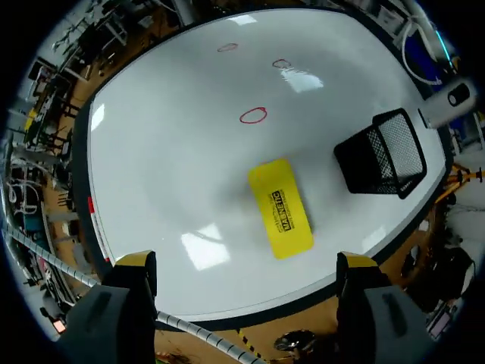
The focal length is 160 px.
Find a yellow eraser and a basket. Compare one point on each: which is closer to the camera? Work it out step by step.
Yellow eraser: at (271, 180), depth ≈ 17.5 cm
Basket: at (369, 170), depth ≈ 13.9 cm
Depths: 13.9 < 17.5
Answer: basket
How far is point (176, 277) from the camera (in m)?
0.20
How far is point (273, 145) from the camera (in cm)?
20.2
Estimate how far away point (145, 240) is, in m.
0.21
